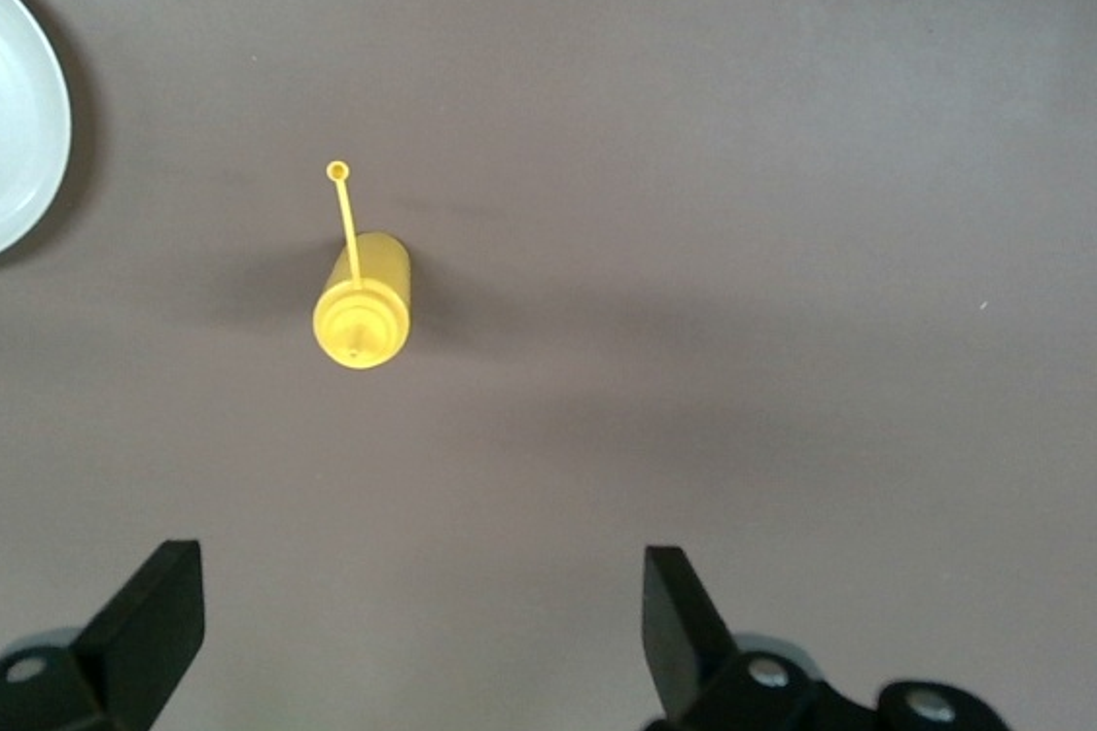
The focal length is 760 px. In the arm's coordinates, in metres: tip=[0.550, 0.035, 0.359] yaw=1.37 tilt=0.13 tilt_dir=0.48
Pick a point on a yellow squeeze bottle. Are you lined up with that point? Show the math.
Yellow squeeze bottle: pixel (364, 304)
Where the gripper would land: (415, 265)
Gap right in the image ≈ -0.025 m
Gap up in the image ≈ 0.009 m (as if seen from straight overhead; perspective puts the point's pixel below the landing spot)
Image right, in the arm's axes = (cos(yaw), sin(yaw)) = (cos(1.37), sin(1.37)) = (0.199, 0.980)
Image up, in the arm's axes = (-sin(yaw), cos(yaw)) = (-0.980, 0.199)
Move = gap right × image right + gap up × image up = -0.025 × (0.199, 0.980) + 0.009 × (-0.980, 0.199) = (-0.014, -0.023) m
New position = tip + move = (0.550, 0.035) + (-0.014, -0.023) = (0.536, 0.012) m
Distance to move = √((-0.014)² + (-0.023)²) = 0.027 m
Lined up (within 0.02 m)? 0.027 ≥ 0.02, so no
